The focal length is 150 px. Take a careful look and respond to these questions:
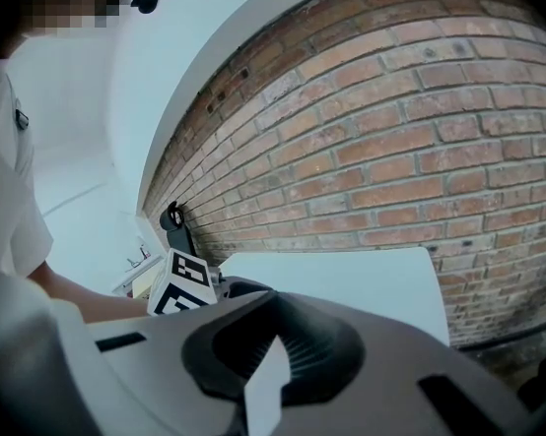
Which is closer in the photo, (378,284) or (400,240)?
(378,284)

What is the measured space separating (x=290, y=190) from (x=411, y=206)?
0.325m

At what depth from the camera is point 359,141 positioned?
0.922 ft

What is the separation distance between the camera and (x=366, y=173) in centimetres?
30.2

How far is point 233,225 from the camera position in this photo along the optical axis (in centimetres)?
67.3

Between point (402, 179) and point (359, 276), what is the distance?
25.0 cm

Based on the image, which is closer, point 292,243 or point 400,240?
point 400,240

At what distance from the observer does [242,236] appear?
67.0 centimetres

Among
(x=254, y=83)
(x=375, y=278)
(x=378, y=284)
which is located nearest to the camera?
(x=378, y=284)

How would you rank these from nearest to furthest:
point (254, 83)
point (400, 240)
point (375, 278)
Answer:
point (375, 278) < point (400, 240) < point (254, 83)

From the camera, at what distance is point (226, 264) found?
0.693 meters

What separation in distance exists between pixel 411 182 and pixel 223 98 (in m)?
0.594

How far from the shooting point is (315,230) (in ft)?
1.465

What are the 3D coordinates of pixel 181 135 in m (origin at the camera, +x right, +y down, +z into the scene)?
(-0.437, -0.391, 0.607)

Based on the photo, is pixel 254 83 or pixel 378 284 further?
pixel 254 83

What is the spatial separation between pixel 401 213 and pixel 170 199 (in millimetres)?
1250

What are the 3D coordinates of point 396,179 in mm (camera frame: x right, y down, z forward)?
(275, -89, 266)

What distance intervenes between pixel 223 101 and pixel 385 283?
2.271 ft

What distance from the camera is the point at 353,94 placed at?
24.2 centimetres

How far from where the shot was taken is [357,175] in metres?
0.316

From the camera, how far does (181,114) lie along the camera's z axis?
1.561ft

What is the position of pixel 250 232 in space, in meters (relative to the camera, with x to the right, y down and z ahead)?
(-0.093, 0.062, 0.623)

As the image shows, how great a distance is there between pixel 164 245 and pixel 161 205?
1.000 meters
